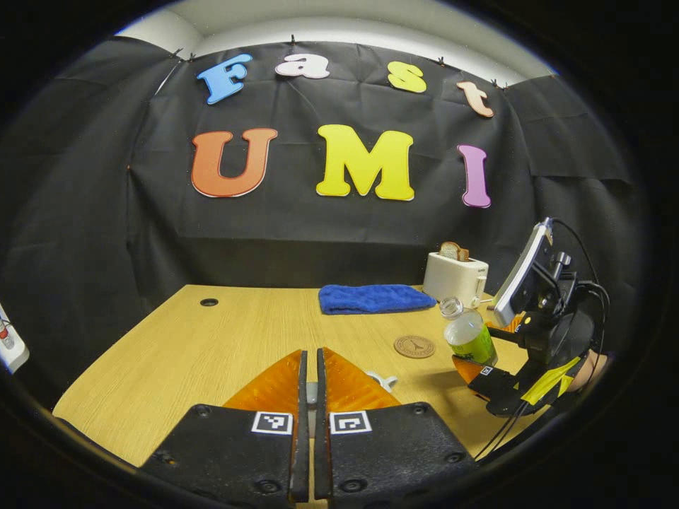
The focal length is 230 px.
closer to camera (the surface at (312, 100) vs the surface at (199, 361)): the surface at (199, 361)
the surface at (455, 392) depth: 0.266 metres
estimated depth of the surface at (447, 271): 0.623 metres
